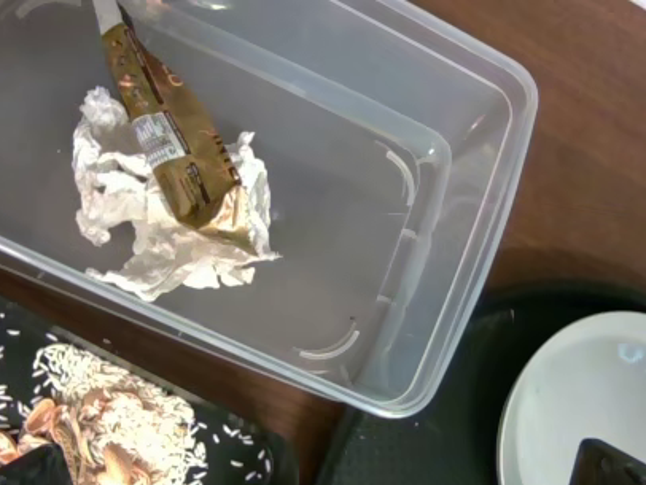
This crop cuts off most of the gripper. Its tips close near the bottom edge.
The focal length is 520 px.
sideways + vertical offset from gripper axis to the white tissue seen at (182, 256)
It's 7.3 cm to the left and 3.0 cm down.
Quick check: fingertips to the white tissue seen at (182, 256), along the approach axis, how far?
I'd say 17.2 cm.
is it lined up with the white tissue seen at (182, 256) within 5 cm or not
Nope
